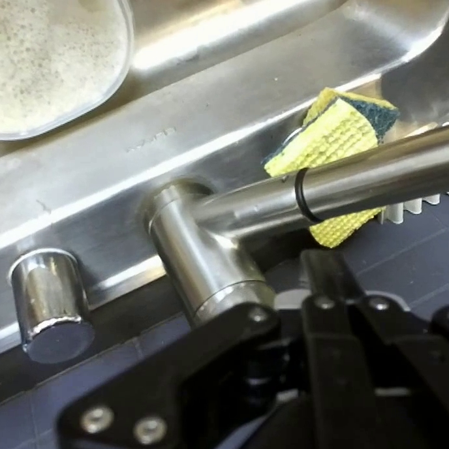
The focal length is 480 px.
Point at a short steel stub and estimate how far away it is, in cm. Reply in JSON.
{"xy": [50, 301], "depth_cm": 29.3}
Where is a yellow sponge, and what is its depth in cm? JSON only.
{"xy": [334, 137], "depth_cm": 30.8}
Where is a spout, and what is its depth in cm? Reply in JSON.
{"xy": [429, 162], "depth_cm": 20.3}
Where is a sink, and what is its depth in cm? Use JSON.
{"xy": [214, 134], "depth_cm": 33.5}
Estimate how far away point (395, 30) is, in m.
0.359
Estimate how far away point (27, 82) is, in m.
0.331
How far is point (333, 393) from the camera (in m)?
0.086
